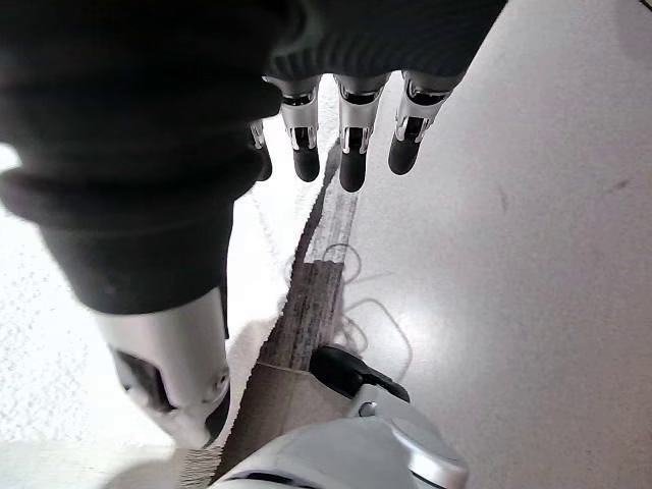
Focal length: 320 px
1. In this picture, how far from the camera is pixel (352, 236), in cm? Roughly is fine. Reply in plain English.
Along the camera's viewing axis, pixel (352, 236) is 64 centimeters out.
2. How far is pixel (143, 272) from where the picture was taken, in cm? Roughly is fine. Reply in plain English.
Seen from the camera, pixel (143, 272) lies at a depth of 6 centimeters.
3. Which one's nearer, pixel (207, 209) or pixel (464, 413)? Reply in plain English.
Between pixel (207, 209) and pixel (464, 413), the one that comes first in depth is pixel (207, 209).
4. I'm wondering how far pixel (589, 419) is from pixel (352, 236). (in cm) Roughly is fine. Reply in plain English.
Measured in 3D, the distance from pixel (352, 236) to pixel (589, 419) is 51 centimeters.
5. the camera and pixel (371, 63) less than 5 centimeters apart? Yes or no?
No.
